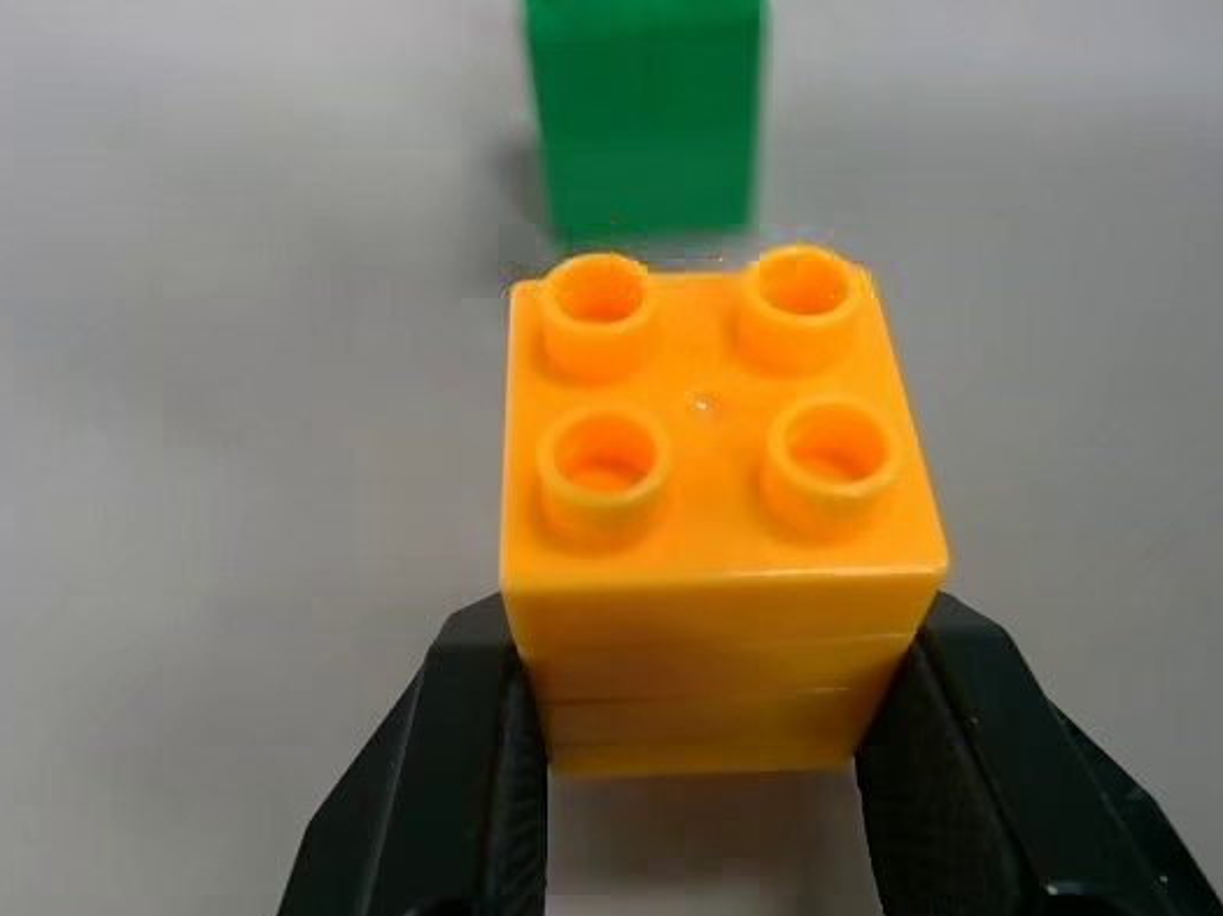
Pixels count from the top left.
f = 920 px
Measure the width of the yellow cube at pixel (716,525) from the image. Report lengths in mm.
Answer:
34 millimetres
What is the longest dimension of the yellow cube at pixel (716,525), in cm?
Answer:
4.9 centimetres
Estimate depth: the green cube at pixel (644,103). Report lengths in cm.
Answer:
12.3 centimetres
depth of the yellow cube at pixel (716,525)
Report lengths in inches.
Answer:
2.8 inches
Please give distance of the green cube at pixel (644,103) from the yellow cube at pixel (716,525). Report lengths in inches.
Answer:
3.1 inches
